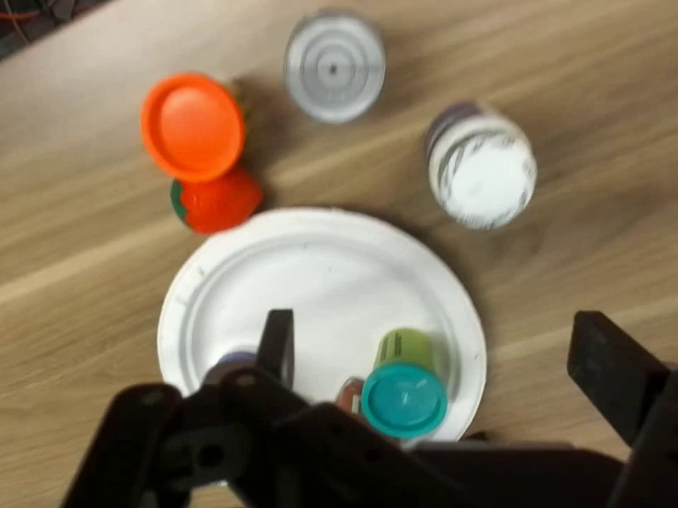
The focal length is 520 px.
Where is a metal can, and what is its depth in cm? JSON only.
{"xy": [335, 46], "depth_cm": 22.3}
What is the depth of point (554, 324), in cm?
33.8
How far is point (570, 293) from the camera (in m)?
0.33
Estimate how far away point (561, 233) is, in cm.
31.3
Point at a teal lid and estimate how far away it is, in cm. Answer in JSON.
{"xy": [405, 394], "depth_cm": 30.9}
